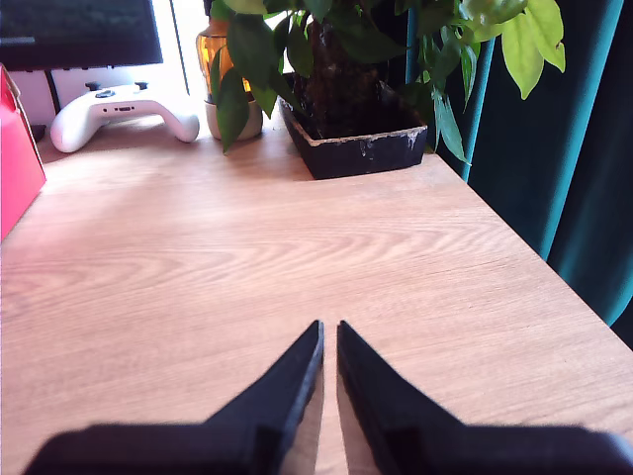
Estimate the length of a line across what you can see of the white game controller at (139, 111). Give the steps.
Physical span ≈ 14.8 cm
Edges: (54, 119), (193, 107)
Span in the image = √((193 − 54)² + (119 − 107)²) = 140 px
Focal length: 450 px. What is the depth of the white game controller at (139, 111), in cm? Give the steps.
Depth = focal length × physical span / span in the image = 450 × 14.8 / 140 = 47.6 cm
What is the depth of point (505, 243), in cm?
35.0
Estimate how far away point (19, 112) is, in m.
0.390
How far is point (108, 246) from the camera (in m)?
0.355
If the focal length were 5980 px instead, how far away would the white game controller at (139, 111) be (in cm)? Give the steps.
Depth = focal length × physical span / span in the image = 5980 × 14.8 / 140 = 632.2 cm
